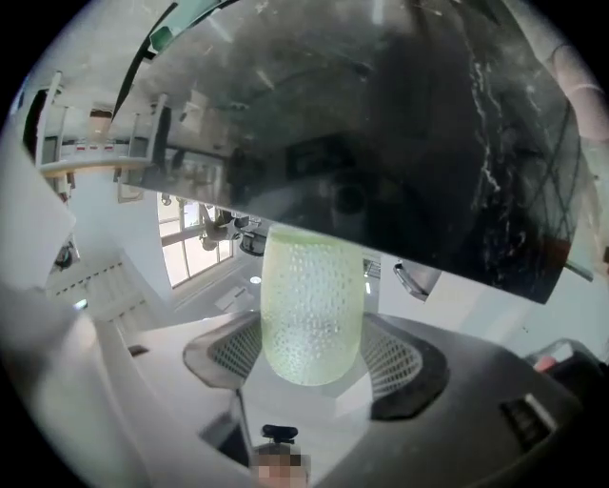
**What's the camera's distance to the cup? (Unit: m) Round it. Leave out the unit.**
0.09

